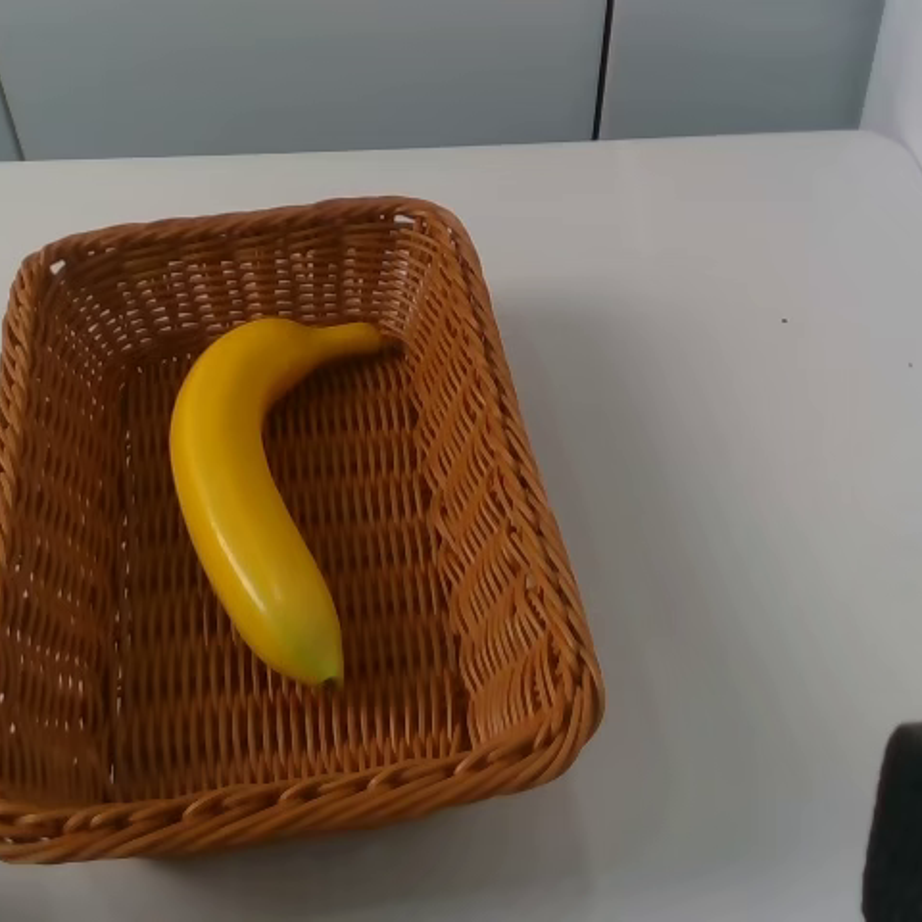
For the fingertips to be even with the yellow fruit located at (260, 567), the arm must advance 0.256 meters.
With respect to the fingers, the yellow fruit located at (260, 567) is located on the left.
